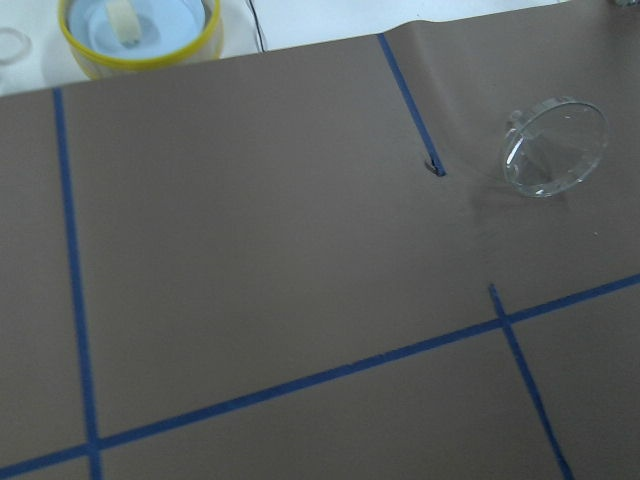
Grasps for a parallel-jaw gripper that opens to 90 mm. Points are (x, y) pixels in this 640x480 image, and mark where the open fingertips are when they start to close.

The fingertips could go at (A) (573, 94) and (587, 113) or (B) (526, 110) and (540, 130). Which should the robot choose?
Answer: B

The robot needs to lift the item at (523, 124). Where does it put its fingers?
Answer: [[527, 98], [555, 138]]

